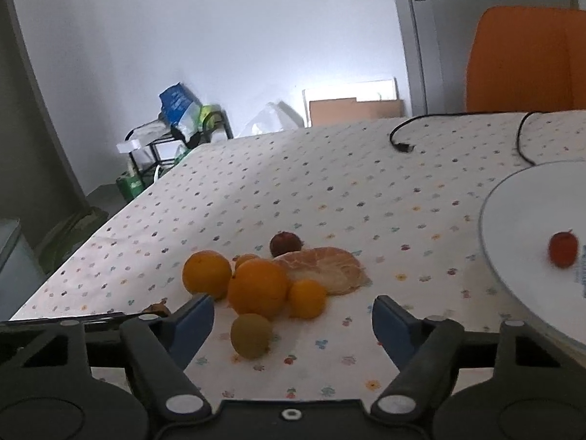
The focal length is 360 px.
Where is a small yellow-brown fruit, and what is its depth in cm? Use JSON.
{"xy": [250, 330], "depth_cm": 21.3}
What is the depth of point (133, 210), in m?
0.461
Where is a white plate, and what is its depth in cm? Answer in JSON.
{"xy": [538, 192], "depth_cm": 24.1}
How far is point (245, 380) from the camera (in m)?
0.204
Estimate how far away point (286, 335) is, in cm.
22.7
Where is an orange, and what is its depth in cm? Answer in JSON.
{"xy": [258, 288], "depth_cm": 22.9}
